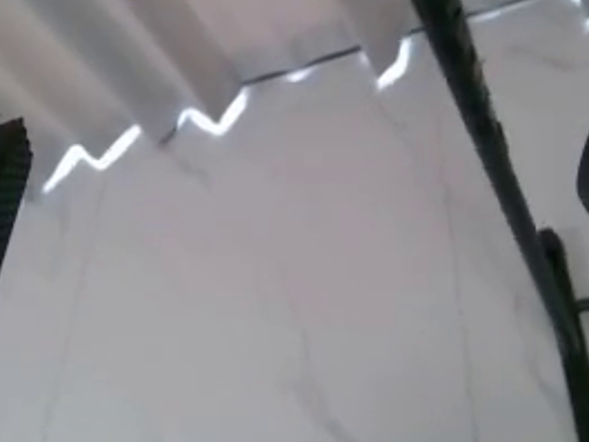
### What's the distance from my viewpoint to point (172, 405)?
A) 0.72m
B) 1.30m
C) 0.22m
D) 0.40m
B)

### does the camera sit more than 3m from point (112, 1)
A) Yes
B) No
B)

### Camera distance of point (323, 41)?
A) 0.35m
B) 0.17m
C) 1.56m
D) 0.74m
C)

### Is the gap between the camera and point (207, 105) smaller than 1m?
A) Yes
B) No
B)

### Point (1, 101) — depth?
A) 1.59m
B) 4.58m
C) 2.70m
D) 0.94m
A)

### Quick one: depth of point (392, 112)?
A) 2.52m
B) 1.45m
B)

